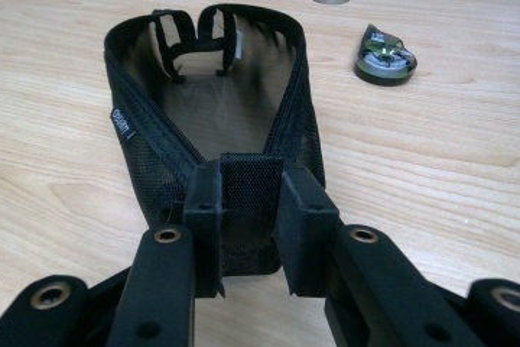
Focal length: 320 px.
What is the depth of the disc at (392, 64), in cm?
28.2
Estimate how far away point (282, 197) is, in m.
0.091
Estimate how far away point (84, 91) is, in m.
0.279
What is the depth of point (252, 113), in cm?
23.3
